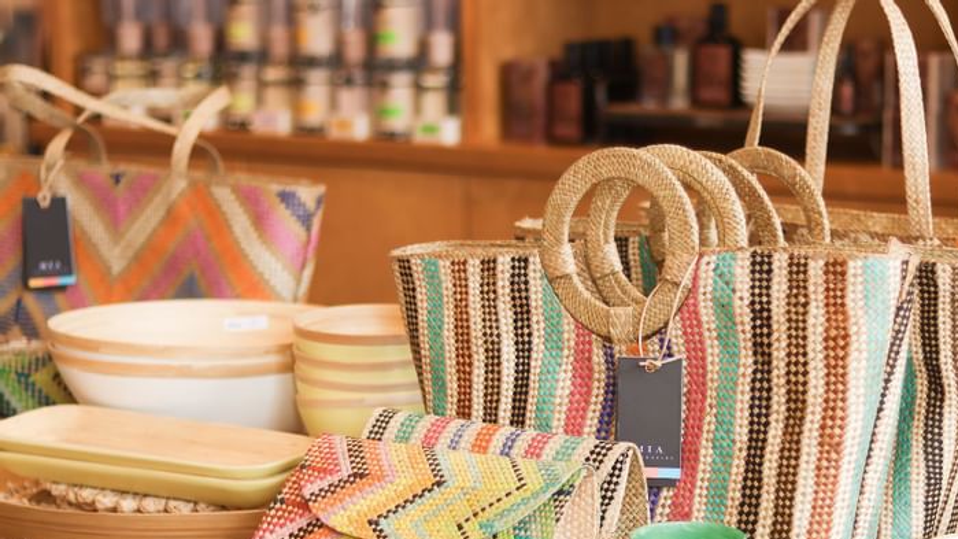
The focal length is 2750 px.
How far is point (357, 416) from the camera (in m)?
2.255
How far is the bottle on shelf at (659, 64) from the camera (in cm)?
420.9
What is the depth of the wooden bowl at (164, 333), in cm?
247.5
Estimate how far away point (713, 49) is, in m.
4.073
